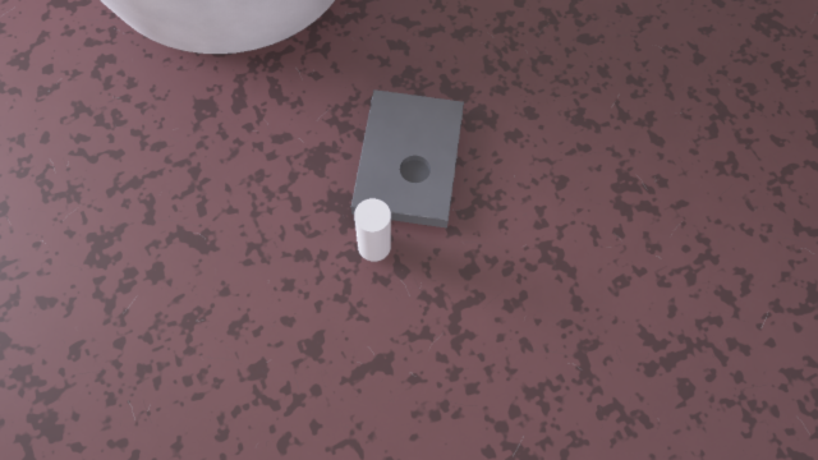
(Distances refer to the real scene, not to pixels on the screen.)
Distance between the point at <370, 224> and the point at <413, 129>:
98mm
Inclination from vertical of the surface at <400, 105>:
90 deg
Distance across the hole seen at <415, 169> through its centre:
21mm
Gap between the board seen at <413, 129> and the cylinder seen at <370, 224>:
9mm
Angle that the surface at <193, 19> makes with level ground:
79 deg
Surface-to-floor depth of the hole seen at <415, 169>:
7mm
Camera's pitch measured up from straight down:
22 deg
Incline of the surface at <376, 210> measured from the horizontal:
0 deg
